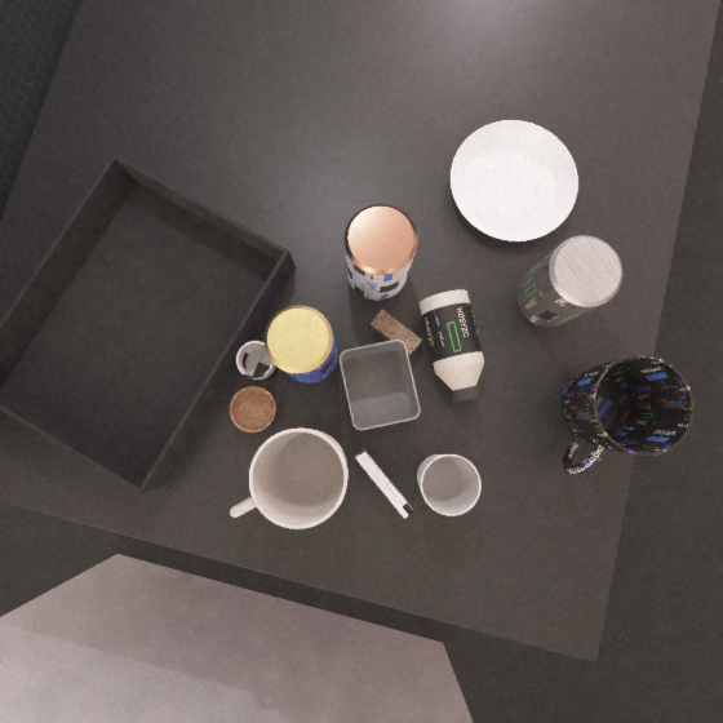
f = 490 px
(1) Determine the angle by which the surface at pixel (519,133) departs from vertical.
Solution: 45°
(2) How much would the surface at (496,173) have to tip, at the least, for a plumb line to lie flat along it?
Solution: 90°
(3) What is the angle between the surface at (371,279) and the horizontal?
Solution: 90°
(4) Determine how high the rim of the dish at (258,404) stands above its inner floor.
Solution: 18 millimetres
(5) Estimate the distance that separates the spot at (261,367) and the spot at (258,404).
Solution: 44 millimetres
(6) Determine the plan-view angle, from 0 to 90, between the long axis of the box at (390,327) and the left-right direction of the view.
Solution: 39°
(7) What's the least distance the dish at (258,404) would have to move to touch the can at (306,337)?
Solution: 31 millimetres
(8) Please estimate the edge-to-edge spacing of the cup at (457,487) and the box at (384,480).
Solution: 18 millimetres
